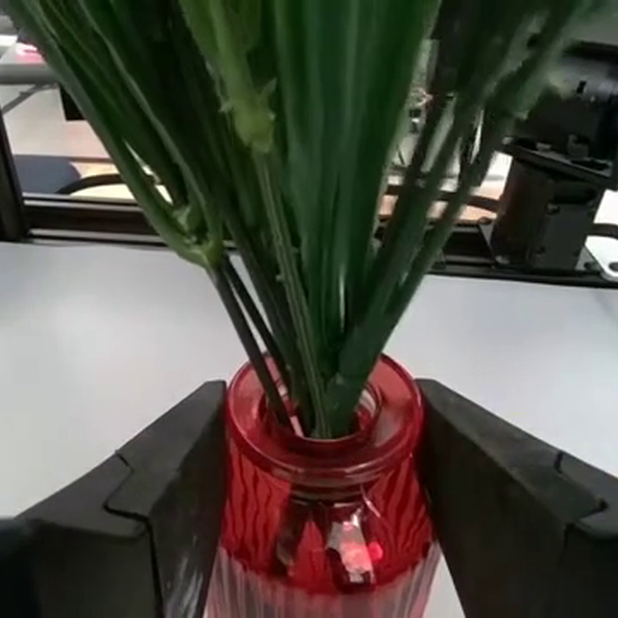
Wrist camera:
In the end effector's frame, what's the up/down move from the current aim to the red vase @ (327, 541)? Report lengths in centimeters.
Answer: down by 1.2
